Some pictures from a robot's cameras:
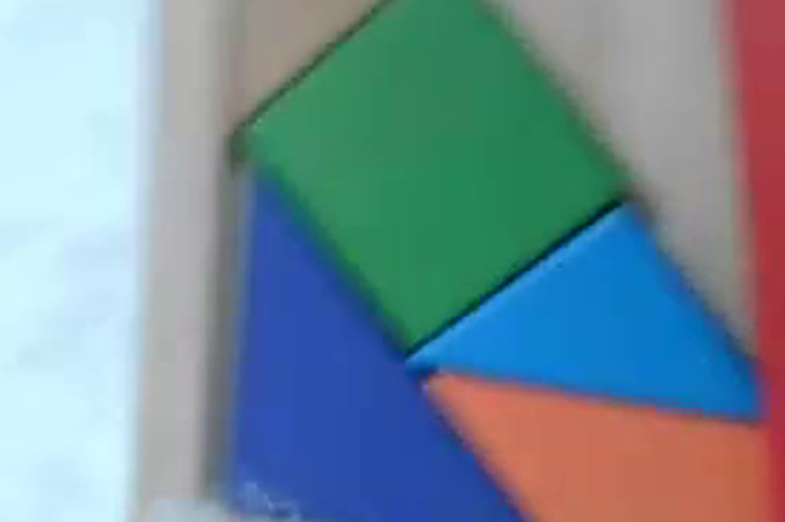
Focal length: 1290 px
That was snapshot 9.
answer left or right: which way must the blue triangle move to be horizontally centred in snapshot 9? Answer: Left.
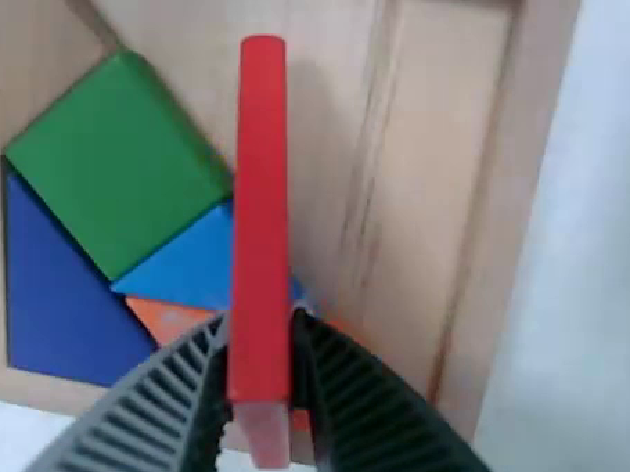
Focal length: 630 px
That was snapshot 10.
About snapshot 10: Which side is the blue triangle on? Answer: Left.
